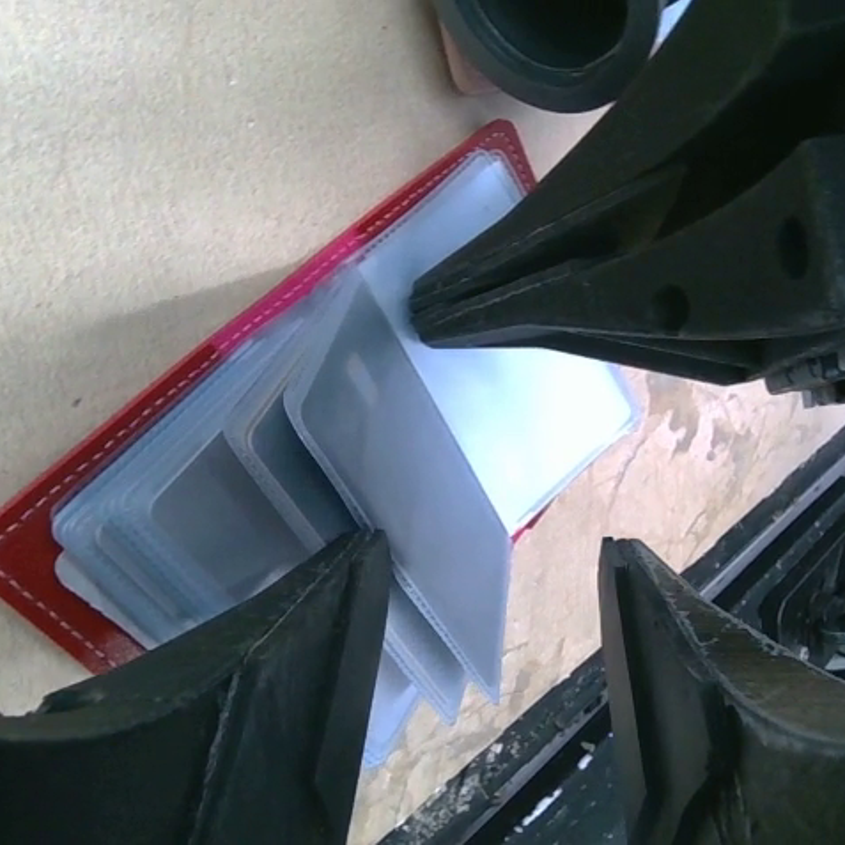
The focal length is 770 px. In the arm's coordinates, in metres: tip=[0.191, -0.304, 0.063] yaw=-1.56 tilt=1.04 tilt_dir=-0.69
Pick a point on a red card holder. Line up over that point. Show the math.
Red card holder: pixel (11, 551)
Spot straight below the gripper: (420, 529)
Error right in the picture: about -0.068 m
Error up in the picture: about 0.003 m
Picture right, in the arm's axes = (cos(yaw), sin(yaw)) = (cos(-1.56), sin(-1.56)) = (0.011, -1.000)
Picture up, in the arm's axes = (-sin(yaw), cos(yaw)) = (1.000, 0.011)
Move = error right * picture right + error up * picture up = -0.068 * (0.011, -1.000) + 0.003 * (1.000, 0.011) = (0.002, 0.068) m
Target = tip + move = (0.191, -0.304) + (0.002, 0.068) = (0.193, -0.236) m
Length of the move = sqrt(0.002^2 + 0.068^2) = 0.068 m
Lined up before moving (within 0.02 m)? 0.068 >= 0.02, so no
